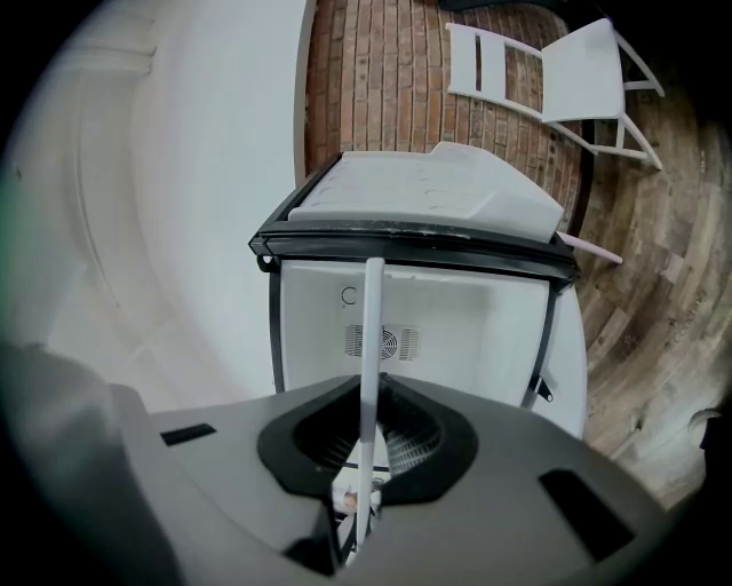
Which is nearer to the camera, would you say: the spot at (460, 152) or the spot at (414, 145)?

the spot at (460, 152)

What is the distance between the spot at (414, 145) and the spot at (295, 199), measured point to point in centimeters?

roughly 61.3 centimetres

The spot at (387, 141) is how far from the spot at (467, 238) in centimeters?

roughly 66.9 centimetres

